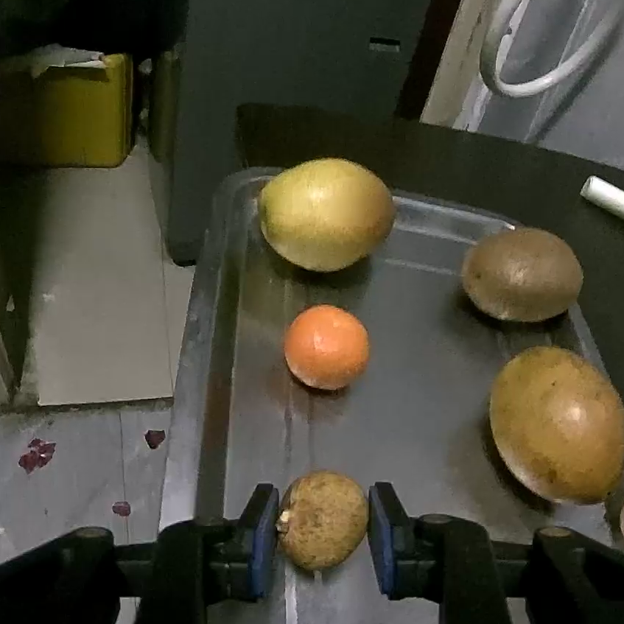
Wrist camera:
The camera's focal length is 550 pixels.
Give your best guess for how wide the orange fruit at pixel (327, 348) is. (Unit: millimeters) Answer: 34 mm
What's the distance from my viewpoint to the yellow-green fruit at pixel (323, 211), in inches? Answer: 9 in
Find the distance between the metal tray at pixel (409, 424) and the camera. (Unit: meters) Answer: 0.23 m
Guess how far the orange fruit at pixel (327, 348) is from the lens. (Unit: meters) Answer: 0.21 m
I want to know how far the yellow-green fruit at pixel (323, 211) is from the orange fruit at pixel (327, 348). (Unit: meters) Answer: 0.07 m
